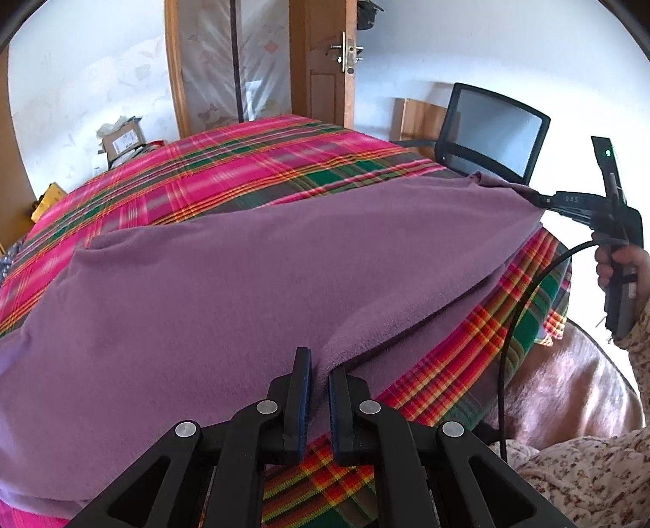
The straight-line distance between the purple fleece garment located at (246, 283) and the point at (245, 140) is 0.431 m.
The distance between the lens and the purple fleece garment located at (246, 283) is 0.166 m.
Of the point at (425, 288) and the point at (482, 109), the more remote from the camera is the point at (482, 109).
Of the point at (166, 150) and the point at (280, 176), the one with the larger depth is the point at (166, 150).
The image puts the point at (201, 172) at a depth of 0.361 m.
